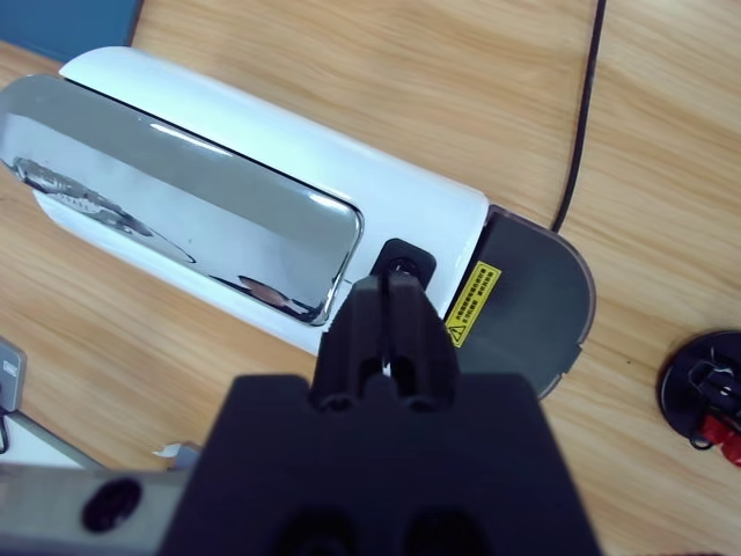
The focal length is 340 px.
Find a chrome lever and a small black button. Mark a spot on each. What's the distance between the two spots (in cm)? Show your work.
Chrome lever: pixel (174, 197), depth ≈ 13.3 cm
Small black button: pixel (408, 257), depth ≈ 12.5 cm
Difference in the image plane ≈ 9.3 cm
Depth difference = 13.3 − 12.5 = 0.8 cm
Straight-line distance = √(difference in the image plane² + depth difference²) = √(9.3² + 0.8²) = 9.3 cm
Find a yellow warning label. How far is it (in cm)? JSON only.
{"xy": [472, 304], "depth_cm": 17.4}
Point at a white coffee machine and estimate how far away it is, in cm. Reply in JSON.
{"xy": [382, 191], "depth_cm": 13.0}
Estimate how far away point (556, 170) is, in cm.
30.7
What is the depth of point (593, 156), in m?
0.301
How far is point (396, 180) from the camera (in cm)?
13.4
